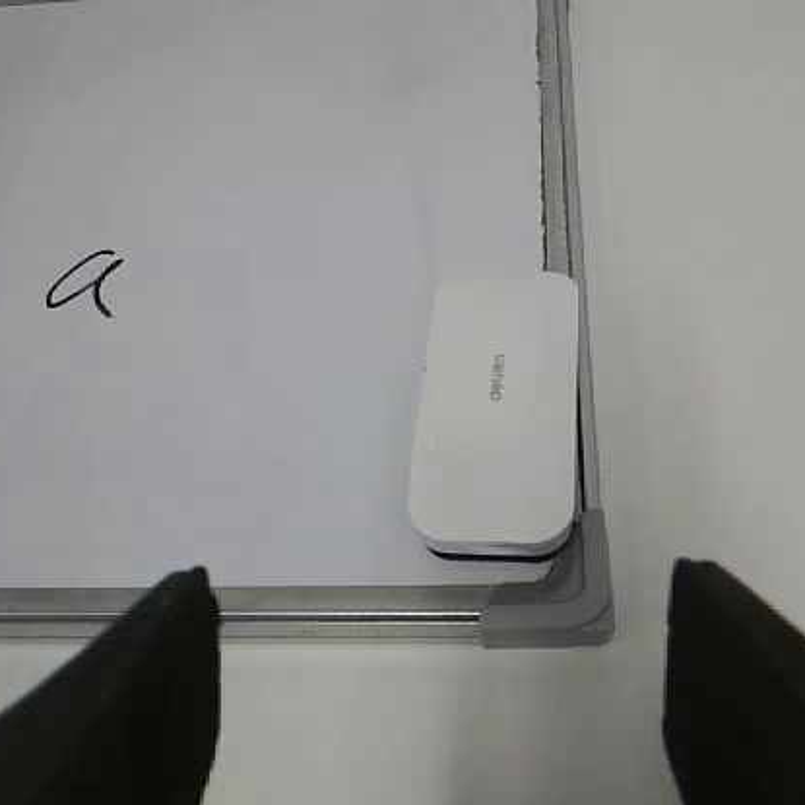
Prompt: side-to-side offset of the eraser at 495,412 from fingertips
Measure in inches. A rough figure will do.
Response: Right by 1 inch

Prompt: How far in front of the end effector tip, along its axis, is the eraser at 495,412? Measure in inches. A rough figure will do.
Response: 10 inches

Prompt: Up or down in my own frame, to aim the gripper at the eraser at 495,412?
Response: Down

